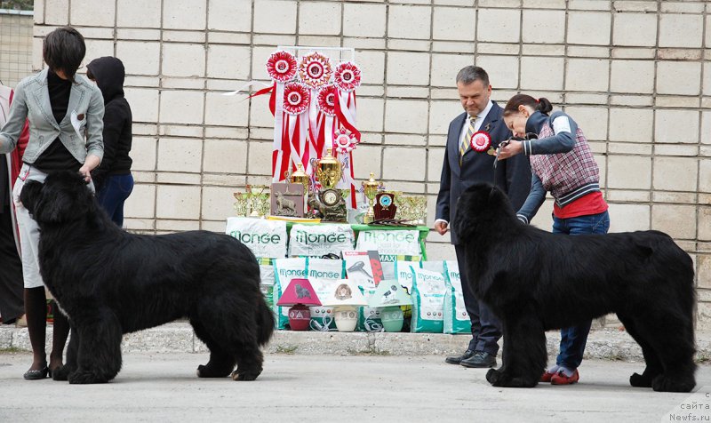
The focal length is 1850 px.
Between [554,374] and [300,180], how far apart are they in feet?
14.6

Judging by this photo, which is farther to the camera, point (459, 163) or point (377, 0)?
point (377, 0)

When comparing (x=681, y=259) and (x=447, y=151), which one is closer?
(x=681, y=259)

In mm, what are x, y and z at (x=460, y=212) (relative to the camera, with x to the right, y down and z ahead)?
(554, 7, 9701)

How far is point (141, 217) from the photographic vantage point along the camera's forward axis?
616 inches

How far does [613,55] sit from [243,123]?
126 inches

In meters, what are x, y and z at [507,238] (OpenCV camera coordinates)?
(0.78, 0.14, 9.47)

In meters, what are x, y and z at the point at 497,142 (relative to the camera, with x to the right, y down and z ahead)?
(0.88, -0.43, 11.40)

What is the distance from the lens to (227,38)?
51.4ft

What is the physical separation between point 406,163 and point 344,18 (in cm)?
135

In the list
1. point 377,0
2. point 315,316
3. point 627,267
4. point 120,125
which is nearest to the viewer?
point 627,267

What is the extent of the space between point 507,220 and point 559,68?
20.9ft

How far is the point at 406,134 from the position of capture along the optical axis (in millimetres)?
15709

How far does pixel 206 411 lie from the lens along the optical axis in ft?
25.0

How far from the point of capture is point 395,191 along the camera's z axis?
46.1ft

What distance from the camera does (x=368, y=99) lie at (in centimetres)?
1571

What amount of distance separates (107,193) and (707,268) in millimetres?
6605

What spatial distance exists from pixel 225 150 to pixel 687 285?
278 inches

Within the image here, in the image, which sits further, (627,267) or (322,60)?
(322,60)

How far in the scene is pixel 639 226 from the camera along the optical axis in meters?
15.7

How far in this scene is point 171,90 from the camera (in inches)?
617

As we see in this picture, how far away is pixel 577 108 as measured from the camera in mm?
15709

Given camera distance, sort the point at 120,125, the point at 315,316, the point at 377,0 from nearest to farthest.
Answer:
1. the point at 120,125
2. the point at 315,316
3. the point at 377,0
